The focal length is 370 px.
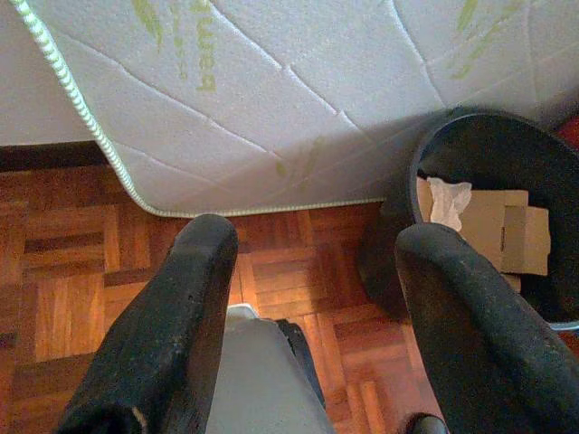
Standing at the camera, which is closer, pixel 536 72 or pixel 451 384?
pixel 451 384

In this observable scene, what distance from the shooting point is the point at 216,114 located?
0.397 meters

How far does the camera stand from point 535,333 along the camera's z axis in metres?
0.059

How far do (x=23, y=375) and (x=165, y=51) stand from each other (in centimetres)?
52.5

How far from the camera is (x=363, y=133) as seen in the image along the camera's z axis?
48.8cm

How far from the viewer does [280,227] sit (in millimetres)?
683

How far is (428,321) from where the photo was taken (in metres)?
0.085

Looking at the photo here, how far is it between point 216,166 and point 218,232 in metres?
0.421

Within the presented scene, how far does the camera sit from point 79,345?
561mm

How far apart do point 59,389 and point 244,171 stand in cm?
42.0

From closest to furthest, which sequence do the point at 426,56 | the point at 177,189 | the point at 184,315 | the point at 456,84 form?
the point at 184,315 → the point at 426,56 → the point at 456,84 → the point at 177,189

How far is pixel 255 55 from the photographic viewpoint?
0.332 meters

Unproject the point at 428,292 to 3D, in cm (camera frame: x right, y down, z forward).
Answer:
(3.1, 1.7, 8.3)

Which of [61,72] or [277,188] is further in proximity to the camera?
[277,188]

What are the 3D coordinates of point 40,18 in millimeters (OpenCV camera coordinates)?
(-180, -142, 262)

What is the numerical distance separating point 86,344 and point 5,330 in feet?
0.401

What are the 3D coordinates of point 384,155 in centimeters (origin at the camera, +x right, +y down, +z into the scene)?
(14.1, -9.2, 56.1)

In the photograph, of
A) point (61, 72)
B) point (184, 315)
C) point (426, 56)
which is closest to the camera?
point (184, 315)

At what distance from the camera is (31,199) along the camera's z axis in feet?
2.079

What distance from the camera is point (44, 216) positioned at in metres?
0.625

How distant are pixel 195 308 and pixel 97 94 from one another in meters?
0.345

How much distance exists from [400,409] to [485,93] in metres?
0.499

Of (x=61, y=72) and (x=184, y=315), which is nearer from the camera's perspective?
(x=184, y=315)
